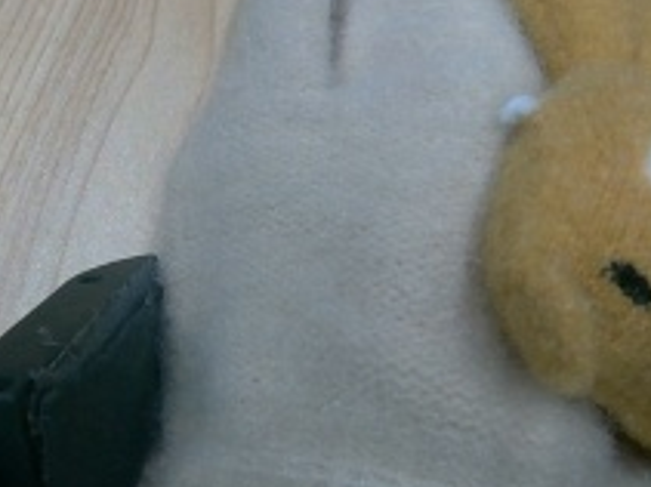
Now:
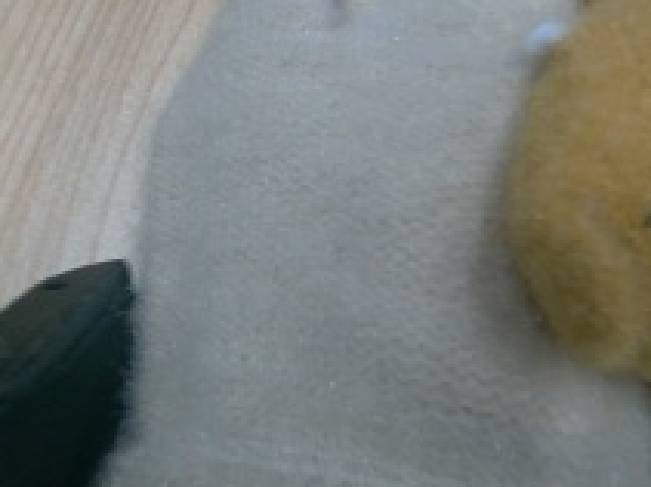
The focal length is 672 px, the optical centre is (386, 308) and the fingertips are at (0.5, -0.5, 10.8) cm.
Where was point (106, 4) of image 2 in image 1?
[65, 50]
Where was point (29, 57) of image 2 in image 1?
out of view
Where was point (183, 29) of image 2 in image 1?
[138, 74]
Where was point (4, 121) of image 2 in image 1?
out of view
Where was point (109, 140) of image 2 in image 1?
[69, 176]
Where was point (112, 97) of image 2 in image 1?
[72, 135]
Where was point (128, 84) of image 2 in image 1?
[86, 125]
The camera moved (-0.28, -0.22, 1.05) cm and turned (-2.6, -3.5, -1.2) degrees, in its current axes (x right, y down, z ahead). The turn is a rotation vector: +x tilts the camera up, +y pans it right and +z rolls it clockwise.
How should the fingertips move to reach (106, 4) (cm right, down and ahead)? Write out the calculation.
Same point in image 1: (65, 50)
Lens distortion: small
Without the rotation = (65, 50) rotated by (2.6, 3.5, 1.2) degrees = (114, 16)
Shift in y = 16 − 4 = 12 px
Pixels from centre = 16 − 308 = -292 px
Depth = (focal length × move down − pixels from centre × move ahead) / shift = (672 × (-0.22) − (-292) × 1.05) / 12 = (-147.84 − (-306.6)) / 12 = 158.76 / 12 = 13.2 cm
Right of the camera = (x − centre x) × depth / focal length = (106 − 386) × 13.2 / 672 = -5.5 cm
Down from the camera = (y − centre y) × depth / focal length = (4 − 308) × 13.2 / 672 = -6.0 cm
From the fingertips = (right, down, depth) − fingertips = (-5.5, -6.0, 13.2) − (0.5, -0.5, 10.8) = (-6.0, -5.5, 2.4) cm
Would the fingertips close on that exact spot? no
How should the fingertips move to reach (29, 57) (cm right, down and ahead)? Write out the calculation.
Same point in image 1: out of view, so can't triangulate
Depth ≈ 12.1 cm
Right of the camera = (x − centre x) × depth / focal length = (29 − 386) × 12.1 / 672 = -6.4 cm
Down from the camera = (y − centre y) × depth / focal length = (57 − 308) × 12.1 / 672 = -4.5 cm
From the fingertips = (right, down, depth) − fingertips = (-6.4, -4.5, 12.1) − (0.5, -0.5, 10.8) = (-6.9, -4.0, 1.3) cm
Would the fingertips close on that exact spot? no
